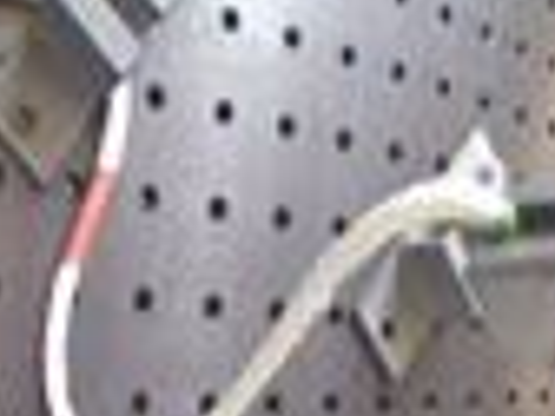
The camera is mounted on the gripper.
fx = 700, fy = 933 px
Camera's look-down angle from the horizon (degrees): 60°
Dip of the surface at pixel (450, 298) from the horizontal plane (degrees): 89°
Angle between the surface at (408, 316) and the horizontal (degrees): 2°
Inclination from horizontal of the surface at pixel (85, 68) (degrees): 86°
